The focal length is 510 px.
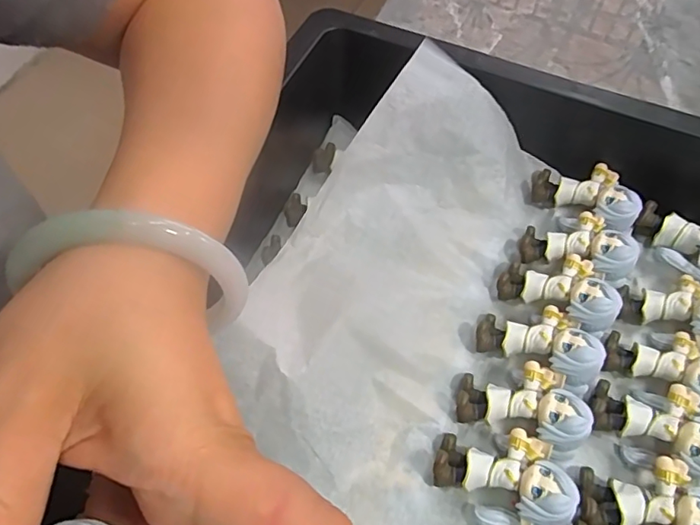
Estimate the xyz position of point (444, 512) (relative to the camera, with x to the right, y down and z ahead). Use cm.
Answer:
(4.5, 11.8, 24.1)

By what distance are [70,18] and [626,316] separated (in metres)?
0.31

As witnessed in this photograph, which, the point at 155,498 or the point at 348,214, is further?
the point at 348,214

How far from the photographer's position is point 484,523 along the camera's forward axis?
231 mm

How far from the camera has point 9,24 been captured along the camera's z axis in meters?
0.21

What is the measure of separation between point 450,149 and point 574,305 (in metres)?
0.12

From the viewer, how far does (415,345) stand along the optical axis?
0.27m

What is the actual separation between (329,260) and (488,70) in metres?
0.15

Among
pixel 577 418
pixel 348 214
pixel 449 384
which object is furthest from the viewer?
pixel 348 214

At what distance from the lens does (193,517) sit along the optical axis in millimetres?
106

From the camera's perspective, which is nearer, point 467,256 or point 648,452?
point 648,452

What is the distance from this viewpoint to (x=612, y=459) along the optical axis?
24.1cm

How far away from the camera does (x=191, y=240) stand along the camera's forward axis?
14.9 cm

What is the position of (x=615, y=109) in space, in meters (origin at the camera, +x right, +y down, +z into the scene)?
(0.152, -0.088, 0.286)

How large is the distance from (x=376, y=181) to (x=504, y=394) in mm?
139

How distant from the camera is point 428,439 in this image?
0.830ft

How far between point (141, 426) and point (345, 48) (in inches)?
11.32

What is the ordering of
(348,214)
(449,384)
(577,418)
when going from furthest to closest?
(348,214) → (449,384) → (577,418)

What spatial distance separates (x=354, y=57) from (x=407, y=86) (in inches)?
2.54

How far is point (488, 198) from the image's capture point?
1.038 feet

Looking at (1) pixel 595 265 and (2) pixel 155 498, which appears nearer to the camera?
(2) pixel 155 498

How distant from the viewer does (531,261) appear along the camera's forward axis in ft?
0.98

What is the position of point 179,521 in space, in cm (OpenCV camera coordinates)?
(-3.5, 5.4, 10.8)
